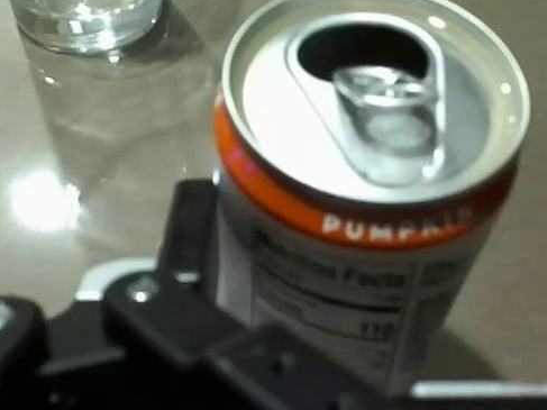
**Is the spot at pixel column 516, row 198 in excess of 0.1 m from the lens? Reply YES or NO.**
YES.

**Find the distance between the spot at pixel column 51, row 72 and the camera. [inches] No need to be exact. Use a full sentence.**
From the viewpoint of this photo, the spot at pixel column 51, row 72 is 13 in away.

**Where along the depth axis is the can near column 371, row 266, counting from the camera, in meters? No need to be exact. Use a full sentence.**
The can near column 371, row 266 lies at roughly 0.15 m from the camera.

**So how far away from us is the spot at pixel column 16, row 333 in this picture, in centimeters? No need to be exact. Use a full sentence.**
The range from the camera to the spot at pixel column 16, row 333 is 10 cm.

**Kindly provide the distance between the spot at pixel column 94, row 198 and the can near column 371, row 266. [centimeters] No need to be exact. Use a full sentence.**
The can near column 371, row 266 lies at a distance from the spot at pixel column 94, row 198 of about 16 cm.

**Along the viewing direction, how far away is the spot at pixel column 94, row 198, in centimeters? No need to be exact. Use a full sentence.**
The spot at pixel column 94, row 198 lies at roughly 29 cm from the camera.

